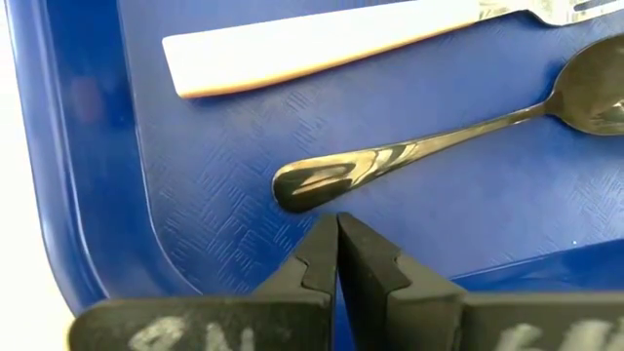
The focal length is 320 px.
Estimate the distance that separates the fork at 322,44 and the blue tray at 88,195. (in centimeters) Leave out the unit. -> 8.3
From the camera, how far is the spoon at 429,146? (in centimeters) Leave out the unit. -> 11.6
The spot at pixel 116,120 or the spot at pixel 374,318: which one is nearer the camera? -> spot at pixel 374,318
